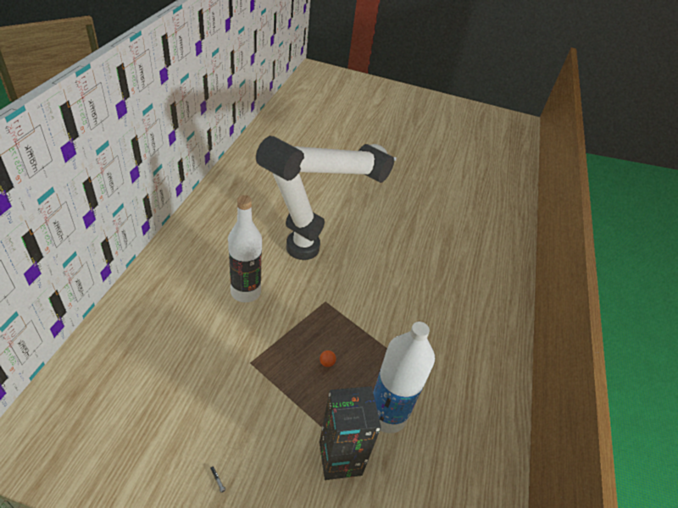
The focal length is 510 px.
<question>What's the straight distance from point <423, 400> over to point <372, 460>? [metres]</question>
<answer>around 0.184 metres</answer>
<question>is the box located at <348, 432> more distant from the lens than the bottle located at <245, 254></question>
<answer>no</answer>
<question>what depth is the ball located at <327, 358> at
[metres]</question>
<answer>around 1.151 metres</answer>
